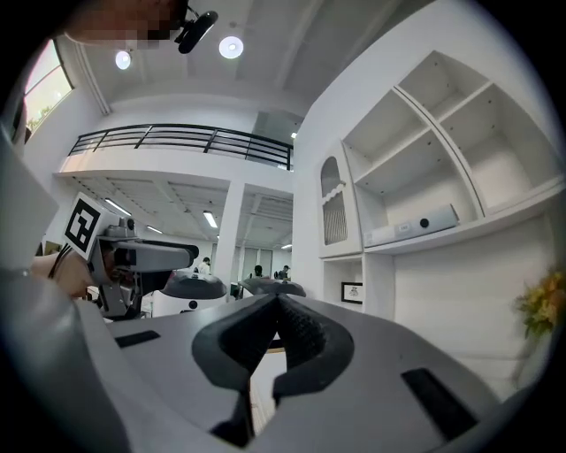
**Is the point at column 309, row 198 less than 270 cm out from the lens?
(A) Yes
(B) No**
A

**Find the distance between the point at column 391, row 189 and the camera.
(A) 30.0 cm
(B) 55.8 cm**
B

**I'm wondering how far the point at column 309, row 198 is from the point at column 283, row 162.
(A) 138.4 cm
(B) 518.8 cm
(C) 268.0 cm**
A

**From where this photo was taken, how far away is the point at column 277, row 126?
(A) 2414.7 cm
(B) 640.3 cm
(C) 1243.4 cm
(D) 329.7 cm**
D

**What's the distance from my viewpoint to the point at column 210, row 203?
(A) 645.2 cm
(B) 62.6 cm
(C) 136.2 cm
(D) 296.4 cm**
D

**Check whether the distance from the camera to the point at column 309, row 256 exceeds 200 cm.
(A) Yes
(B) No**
B

